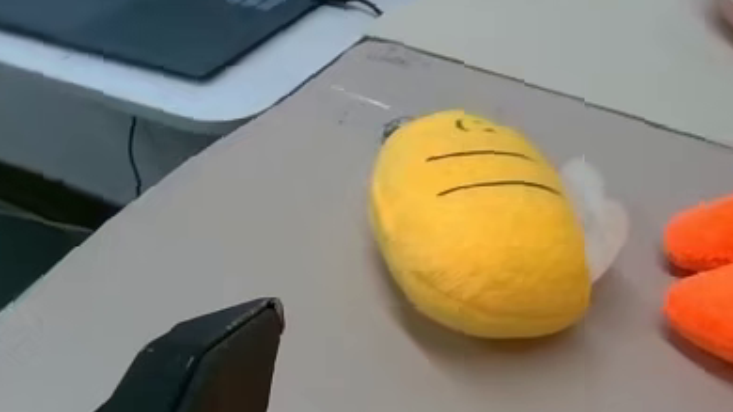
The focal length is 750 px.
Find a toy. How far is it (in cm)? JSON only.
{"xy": [495, 239], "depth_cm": 22.9}
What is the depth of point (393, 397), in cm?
22.2
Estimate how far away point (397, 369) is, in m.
0.230
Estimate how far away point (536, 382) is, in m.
0.233
